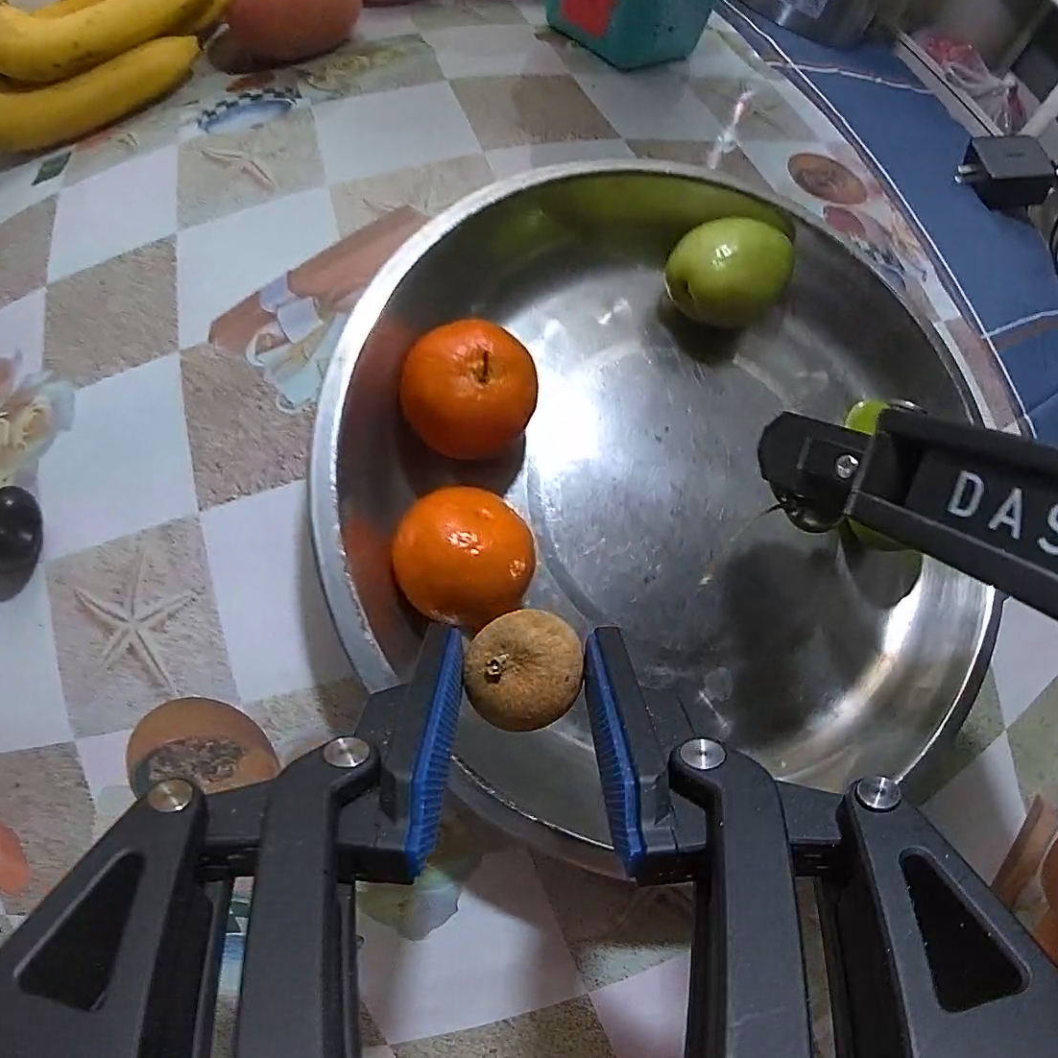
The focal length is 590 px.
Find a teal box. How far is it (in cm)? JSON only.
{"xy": [637, 7], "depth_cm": 22.0}
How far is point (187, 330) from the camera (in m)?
0.186
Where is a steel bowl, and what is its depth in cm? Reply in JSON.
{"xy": [833, 657], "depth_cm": 17.7}
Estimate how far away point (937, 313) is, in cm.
23.4
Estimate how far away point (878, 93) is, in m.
0.307
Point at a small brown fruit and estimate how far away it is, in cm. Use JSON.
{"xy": [524, 661], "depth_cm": 11.2}
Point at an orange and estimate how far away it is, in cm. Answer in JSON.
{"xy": [466, 379], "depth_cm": 15.5}
